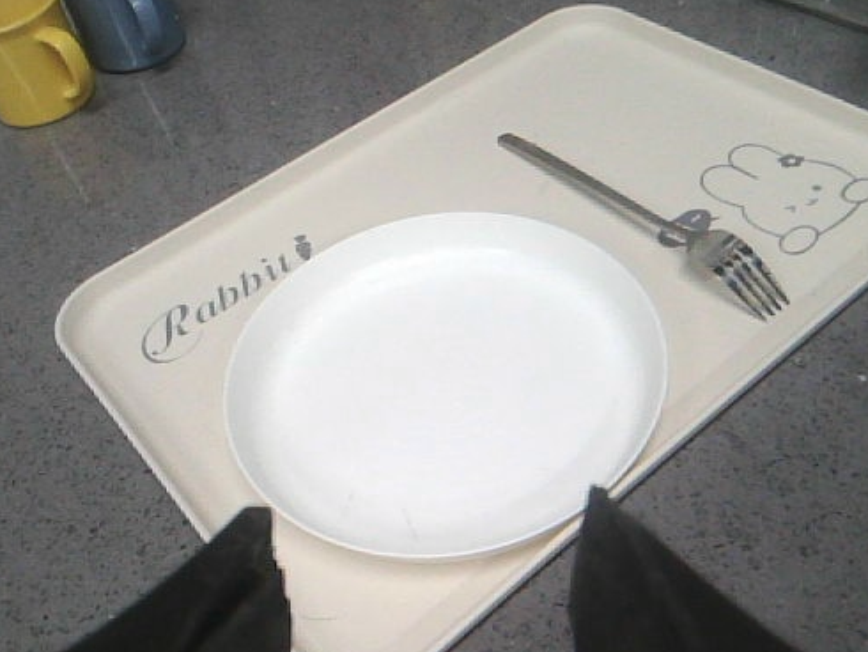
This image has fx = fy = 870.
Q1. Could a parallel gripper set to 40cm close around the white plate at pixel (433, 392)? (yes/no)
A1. yes

